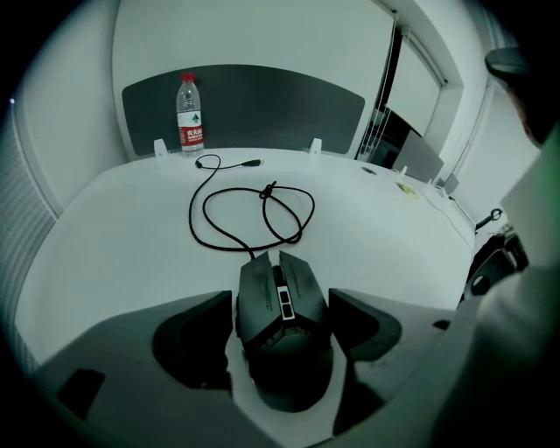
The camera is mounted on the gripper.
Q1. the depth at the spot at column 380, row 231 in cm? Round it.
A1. ~20 cm

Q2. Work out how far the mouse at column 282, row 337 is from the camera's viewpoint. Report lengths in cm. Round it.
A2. ~7 cm

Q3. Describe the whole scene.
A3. A gripper holds a dark wired computer mouse over a white table, with its black cable looped across the surface. A clear plastic bottle with a red cap and red label stands near the far edge, in front of a dark grey panel. Pale walls and a window area are visible in the background.

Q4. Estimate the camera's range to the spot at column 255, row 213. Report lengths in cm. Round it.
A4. ~18 cm

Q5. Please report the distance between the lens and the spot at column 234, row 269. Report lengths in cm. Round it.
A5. ~12 cm

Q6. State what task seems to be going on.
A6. Picking up or placing a computer mouse.

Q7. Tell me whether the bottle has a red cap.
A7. Yes, its cap is red.

